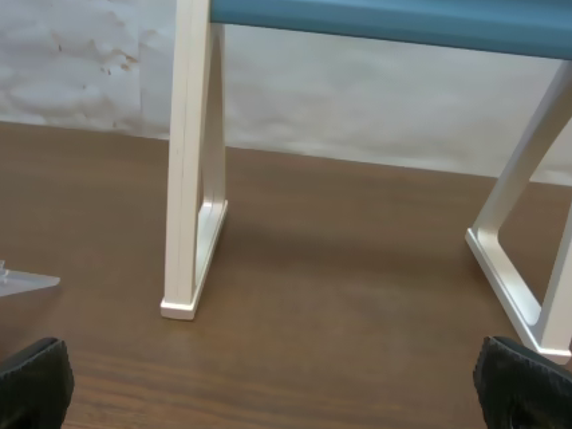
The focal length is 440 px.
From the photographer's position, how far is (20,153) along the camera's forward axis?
54.4 centimetres

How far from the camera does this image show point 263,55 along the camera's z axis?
1.881 ft

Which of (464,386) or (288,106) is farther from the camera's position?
(288,106)

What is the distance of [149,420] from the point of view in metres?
0.269

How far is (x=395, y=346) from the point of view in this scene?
0.343 meters

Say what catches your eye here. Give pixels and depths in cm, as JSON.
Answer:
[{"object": "stand", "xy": [423, 6], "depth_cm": 27.6}]

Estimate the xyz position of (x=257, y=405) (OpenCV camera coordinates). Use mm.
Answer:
(-18, 124, 287)

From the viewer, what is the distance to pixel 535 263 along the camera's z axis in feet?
1.509

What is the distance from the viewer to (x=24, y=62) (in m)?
0.585

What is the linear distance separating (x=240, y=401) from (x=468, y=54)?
0.503 metres

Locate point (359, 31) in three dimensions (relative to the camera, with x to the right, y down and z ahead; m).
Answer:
(0.048, -0.119, 0.283)

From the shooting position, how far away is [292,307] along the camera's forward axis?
1.199 ft

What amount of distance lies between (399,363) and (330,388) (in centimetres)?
6.0

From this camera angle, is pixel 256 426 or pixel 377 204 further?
pixel 377 204

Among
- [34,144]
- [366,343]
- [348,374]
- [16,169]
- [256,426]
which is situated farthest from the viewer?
[34,144]

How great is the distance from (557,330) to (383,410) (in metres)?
0.150

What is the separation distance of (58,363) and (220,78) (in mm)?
302

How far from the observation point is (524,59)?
0.566 m
